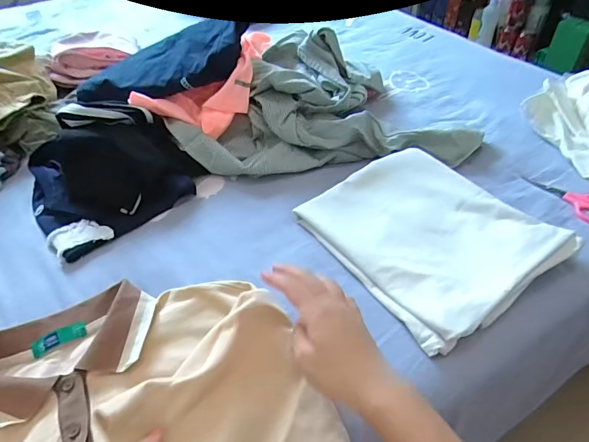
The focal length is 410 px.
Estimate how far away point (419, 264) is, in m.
0.48
